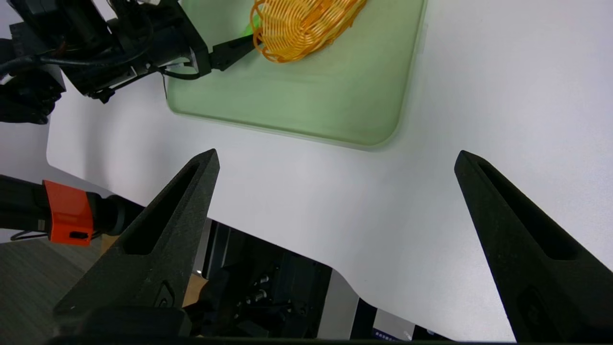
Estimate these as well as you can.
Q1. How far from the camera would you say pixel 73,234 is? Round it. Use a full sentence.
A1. Pixel 73,234 sits 53 centimetres from the camera.

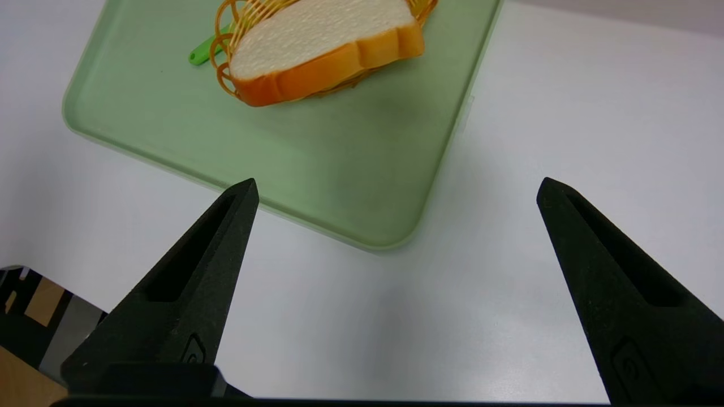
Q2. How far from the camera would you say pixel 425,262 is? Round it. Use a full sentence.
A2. Pixel 425,262 sits 27 centimetres from the camera.

